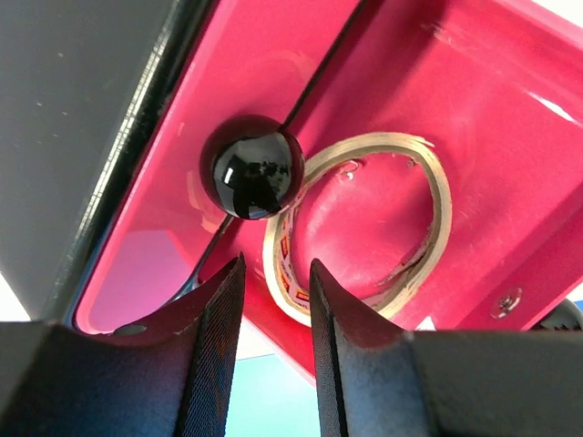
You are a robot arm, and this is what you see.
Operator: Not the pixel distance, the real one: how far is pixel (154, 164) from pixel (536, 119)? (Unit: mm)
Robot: approximately 142 mm
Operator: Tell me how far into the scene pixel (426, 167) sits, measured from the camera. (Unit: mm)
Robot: approximately 143 mm
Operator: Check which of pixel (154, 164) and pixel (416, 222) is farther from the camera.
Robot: pixel (416, 222)
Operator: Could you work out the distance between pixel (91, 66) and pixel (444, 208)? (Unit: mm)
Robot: approximately 129 mm
